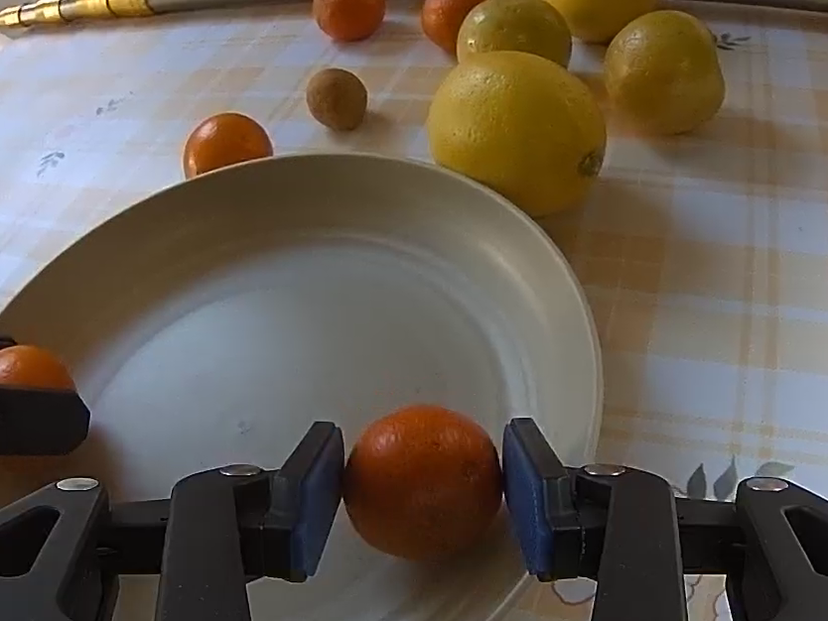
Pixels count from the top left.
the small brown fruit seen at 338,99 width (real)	1.0 inches
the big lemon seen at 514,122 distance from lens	8.8 inches
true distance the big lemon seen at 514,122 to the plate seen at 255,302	4.0 inches
